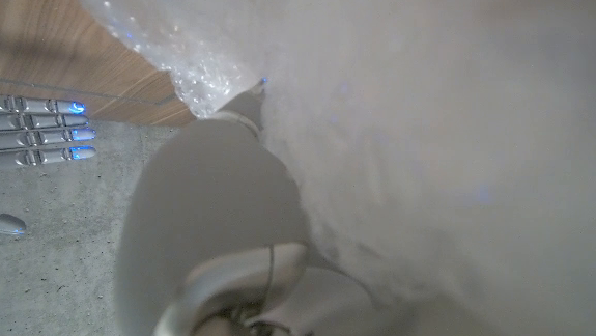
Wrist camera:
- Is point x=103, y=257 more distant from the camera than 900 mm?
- No
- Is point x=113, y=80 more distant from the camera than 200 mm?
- Yes
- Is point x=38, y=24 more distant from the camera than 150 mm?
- Yes
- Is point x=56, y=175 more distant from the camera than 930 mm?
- No
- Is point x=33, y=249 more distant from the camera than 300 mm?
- Yes
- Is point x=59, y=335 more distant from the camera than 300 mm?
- Yes
